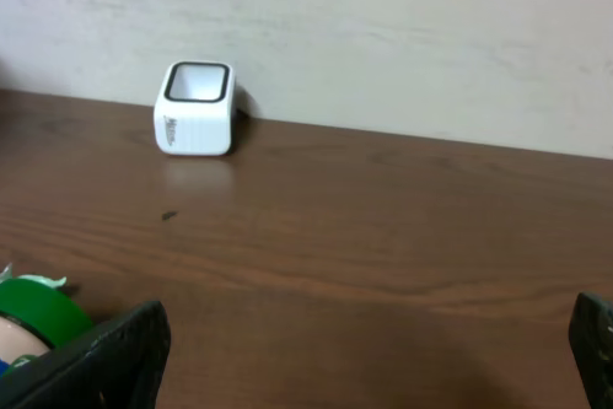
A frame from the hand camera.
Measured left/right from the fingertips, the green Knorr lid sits 0.19 meters left.
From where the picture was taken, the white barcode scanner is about 0.47 meters away.
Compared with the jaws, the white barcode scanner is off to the left.
